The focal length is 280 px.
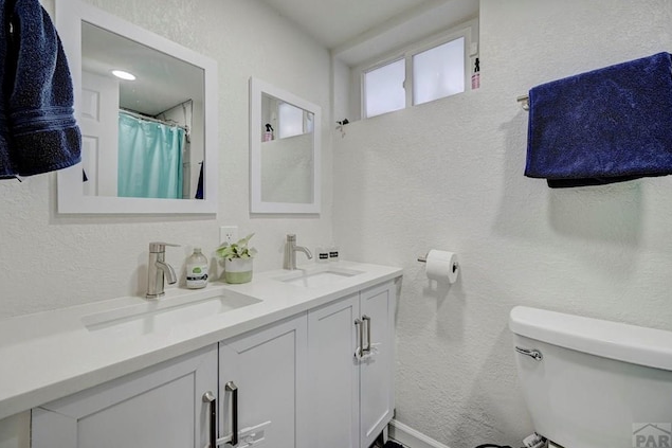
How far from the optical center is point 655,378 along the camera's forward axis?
0.81 metres

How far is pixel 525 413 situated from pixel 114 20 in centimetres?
219

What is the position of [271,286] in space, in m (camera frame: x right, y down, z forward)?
(-0.27, 0.27, 1.20)

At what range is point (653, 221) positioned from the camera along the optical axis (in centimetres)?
97

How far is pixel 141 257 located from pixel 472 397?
1.56m

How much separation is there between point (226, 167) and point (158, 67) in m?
0.45

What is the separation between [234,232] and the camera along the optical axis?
1335 mm

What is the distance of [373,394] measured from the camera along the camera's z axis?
4.53ft

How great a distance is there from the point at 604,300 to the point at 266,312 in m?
1.23

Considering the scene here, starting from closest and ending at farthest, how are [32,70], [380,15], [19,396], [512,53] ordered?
[19,396]
[32,70]
[512,53]
[380,15]

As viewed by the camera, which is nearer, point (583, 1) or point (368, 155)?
point (583, 1)

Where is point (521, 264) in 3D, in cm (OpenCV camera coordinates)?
(80, 17, 122)

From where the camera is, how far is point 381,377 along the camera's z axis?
1.45m

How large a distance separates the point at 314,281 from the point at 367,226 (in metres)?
0.47

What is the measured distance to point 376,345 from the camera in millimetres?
1384

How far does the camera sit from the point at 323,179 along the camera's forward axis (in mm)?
1851

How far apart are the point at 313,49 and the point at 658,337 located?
2.05 m

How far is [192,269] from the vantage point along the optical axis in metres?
1.12

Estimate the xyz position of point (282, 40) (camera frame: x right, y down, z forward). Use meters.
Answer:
(-0.30, -1.01, 1.56)

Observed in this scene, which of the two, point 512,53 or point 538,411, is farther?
point 512,53

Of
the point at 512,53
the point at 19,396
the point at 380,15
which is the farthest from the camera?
the point at 380,15

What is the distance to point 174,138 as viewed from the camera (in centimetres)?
116

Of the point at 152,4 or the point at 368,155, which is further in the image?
the point at 368,155
